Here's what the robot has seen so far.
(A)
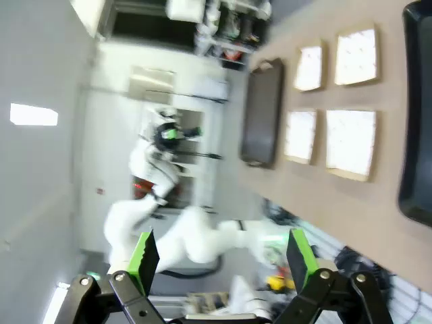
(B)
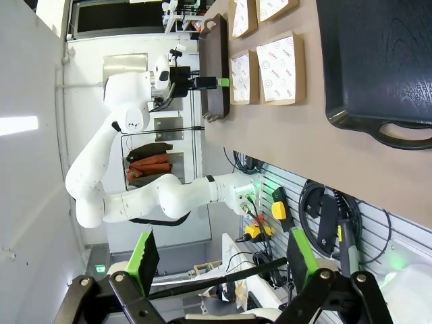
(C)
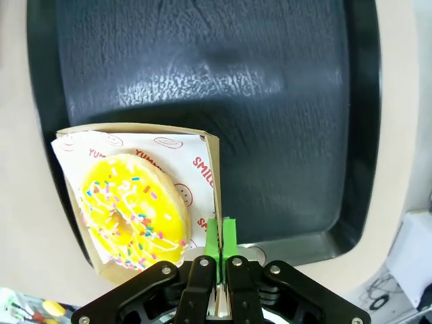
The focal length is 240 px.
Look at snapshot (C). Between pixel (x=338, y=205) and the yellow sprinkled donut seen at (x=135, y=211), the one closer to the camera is the yellow sprinkled donut seen at (x=135, y=211).
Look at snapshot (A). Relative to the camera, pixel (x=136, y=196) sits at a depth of 4.04 m.
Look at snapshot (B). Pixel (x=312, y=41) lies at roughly 0.39 m from the camera.
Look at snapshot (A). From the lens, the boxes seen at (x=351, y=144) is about 0.47 m away.
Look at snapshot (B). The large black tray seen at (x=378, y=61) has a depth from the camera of 0.26 m.
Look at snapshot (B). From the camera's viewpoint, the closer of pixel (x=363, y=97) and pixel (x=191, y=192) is pixel (x=363, y=97).
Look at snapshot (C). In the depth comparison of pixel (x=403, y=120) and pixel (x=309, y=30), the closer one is pixel (x=309, y=30).
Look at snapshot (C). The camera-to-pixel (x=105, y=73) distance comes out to 0.18 m.
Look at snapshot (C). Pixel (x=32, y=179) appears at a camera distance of 0.22 m.
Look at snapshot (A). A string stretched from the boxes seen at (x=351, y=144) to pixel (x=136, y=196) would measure 3.98 m.
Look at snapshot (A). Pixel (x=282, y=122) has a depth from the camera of 0.77 m.
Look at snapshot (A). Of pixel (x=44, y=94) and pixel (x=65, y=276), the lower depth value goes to pixel (x=44, y=94).
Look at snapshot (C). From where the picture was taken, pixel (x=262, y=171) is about 0.21 m away.
